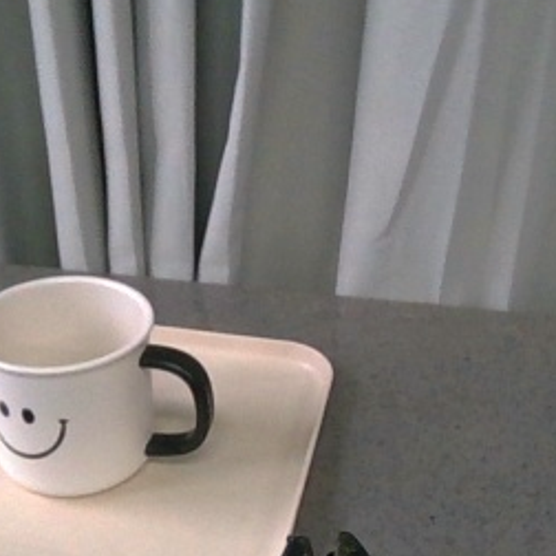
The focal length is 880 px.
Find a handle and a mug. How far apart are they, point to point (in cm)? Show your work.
Handle: at (159, 358), depth ~ 44.6 cm
Mug: at (82, 435), depth ~ 44.0 cm
Offset in the image plane ~ 5.4 cm
Depth offset = 44.6 - 44.0 = 0.6 cm
Distance = sqrt(offset in the image plane**2 + depth offset**2) = sqrt(5.4**2 + 0.6**2) = 5.4 cm
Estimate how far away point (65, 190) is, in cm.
65.1
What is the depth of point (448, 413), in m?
0.537
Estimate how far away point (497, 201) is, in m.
0.595
